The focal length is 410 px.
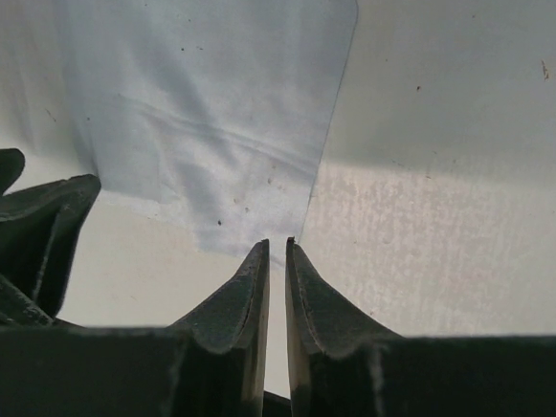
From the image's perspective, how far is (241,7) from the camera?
157mm

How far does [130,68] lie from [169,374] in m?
0.186

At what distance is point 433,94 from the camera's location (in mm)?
146

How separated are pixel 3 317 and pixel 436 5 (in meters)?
0.192

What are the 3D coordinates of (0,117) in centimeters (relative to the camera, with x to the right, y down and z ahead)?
(-16.2, -5.3, 23.9)

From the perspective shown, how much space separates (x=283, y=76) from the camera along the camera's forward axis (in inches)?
6.46

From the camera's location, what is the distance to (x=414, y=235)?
176 mm

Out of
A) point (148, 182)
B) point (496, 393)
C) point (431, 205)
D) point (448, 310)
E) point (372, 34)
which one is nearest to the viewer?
point (496, 393)

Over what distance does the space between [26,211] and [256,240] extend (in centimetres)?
10.2

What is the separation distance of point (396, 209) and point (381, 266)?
0.101ft

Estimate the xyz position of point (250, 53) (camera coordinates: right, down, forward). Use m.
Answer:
(-0.011, -0.062, 0.164)

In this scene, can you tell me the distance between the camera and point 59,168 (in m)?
0.240

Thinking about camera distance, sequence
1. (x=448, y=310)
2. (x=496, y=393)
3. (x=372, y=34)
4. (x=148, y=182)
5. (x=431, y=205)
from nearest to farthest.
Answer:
(x=496, y=393)
(x=372, y=34)
(x=431, y=205)
(x=448, y=310)
(x=148, y=182)

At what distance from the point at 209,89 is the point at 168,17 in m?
0.033

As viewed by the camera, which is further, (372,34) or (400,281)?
(400,281)

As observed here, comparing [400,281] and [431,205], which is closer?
[431,205]

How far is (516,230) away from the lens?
158mm

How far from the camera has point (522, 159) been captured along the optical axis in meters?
0.146

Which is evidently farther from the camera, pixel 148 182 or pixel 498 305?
pixel 148 182

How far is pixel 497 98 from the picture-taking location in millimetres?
139

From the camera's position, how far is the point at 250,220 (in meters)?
0.206

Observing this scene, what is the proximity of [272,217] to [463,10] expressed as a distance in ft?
0.379

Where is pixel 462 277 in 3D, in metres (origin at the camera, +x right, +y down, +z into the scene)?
(0.080, 0.030, 0.177)
